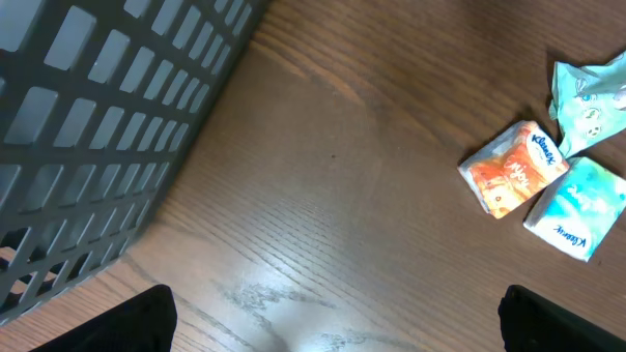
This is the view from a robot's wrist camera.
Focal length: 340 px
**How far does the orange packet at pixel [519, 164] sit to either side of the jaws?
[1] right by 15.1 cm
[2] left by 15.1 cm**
[1] right by 15.1 cm

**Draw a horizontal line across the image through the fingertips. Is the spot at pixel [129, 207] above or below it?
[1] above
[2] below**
[1] above

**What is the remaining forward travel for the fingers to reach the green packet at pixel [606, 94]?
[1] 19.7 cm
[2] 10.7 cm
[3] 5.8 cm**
[1] 19.7 cm

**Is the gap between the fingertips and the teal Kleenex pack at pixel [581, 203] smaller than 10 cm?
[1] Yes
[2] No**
[2] No

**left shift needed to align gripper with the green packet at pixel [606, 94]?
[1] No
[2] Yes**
[1] No

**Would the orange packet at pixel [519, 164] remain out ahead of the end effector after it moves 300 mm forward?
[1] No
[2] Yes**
[1] No

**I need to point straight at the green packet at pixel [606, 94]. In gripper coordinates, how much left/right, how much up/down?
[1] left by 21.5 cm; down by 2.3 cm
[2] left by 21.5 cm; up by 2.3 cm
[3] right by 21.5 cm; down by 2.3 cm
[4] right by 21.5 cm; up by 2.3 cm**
[4] right by 21.5 cm; up by 2.3 cm

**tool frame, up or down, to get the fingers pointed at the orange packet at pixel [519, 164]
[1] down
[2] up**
[1] down

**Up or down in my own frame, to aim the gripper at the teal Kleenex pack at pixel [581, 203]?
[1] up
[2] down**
[2] down

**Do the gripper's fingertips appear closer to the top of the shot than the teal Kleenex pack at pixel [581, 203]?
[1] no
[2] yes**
[1] no

